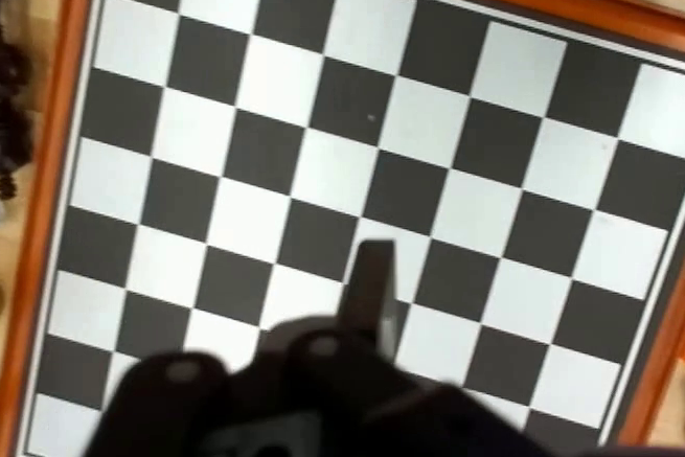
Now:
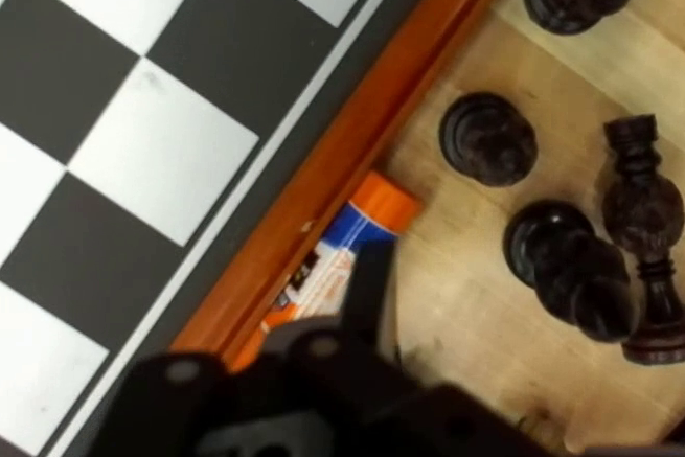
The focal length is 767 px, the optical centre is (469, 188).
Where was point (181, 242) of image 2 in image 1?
[642, 297]
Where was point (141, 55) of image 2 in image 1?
[593, 209]
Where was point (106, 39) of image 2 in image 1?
[573, 207]
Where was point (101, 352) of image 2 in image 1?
[617, 366]
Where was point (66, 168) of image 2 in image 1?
[572, 278]
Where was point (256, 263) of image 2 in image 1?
[683, 295]
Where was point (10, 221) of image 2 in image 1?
[552, 313]
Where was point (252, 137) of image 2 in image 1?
[664, 232]
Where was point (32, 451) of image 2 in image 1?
[596, 426]
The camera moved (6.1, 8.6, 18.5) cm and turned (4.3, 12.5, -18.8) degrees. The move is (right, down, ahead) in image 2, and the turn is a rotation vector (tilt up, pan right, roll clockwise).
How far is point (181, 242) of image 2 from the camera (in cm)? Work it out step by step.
Match in image 1: (642, 297)
Lens distortion: small
Without the rotation = (642, 297) rotated by (-4.3, -12.5, 18.8) degrees = (423, 376)
Disparity in x = 423 - 181 = 242 px
Pixels from centre = 423 - 469 = -46 px
Depth = (focal length * move right - pixels from centre * move ahead) / disparity = (767 * 6.1 - (-46) * 18.5) / 242 = (4678.7 - (-851)) / 242 = 5529.7 / 242 = 22.8 cm
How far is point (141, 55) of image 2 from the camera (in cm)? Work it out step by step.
Match in image 1: (593, 209)
Lens distortion: small
Without the rotation = (593, 209) rotated by (-4.3, -12.5, 18.8) degrees = (405, 277)
Disparity in x = 405 - 141 = 264 px
Pixels from centre = 405 - 469 = -64 px
Depth = (focal length * move right - pixels from centre * move ahead) / disparity = (767 * 6.1 - (-64) * 18.5) / 264 = (4678.7 - (-1184)) / 264 = 5862.7 / 264 = 22.2 cm
